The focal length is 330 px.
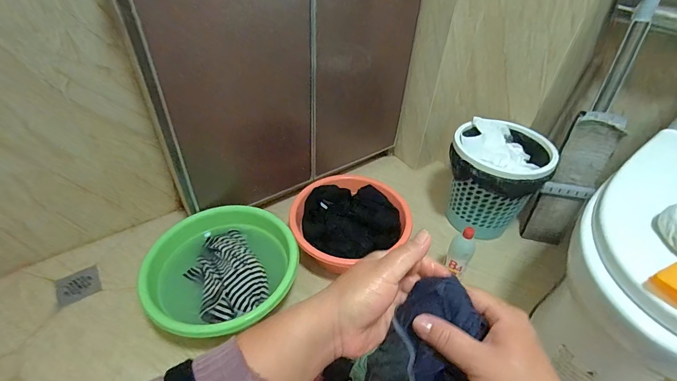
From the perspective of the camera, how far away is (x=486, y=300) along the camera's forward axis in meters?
0.298

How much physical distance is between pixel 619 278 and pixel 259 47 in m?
0.854

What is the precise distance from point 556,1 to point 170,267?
1164 mm

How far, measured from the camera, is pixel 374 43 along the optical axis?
39.00 inches

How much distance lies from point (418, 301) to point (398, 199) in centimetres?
70.8

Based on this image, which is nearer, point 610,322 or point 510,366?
point 510,366

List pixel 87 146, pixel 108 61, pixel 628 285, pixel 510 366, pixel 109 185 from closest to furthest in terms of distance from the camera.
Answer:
pixel 510 366
pixel 628 285
pixel 108 61
pixel 87 146
pixel 109 185

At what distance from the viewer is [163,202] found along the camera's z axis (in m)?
1.083

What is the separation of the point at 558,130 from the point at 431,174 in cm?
42.3

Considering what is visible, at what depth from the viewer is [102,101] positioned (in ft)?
2.793

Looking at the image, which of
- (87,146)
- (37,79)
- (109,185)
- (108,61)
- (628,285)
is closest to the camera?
(628,285)

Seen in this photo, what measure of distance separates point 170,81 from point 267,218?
40.0 cm

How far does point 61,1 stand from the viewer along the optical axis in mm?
648

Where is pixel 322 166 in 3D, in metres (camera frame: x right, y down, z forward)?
(-0.053, -0.079, 1.109)

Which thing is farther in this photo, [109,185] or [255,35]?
[109,185]

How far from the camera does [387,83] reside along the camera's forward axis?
108.5 centimetres

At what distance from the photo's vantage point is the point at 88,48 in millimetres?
755

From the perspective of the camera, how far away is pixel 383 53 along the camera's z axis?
1.017 meters

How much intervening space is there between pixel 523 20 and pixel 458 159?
405 millimetres

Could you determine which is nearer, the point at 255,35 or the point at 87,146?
the point at 255,35

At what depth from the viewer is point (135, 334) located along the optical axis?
2.590ft

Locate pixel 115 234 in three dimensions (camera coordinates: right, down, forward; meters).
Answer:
(-0.676, 0.132, 1.011)

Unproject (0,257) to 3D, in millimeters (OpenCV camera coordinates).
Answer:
(-924, 183, 913)
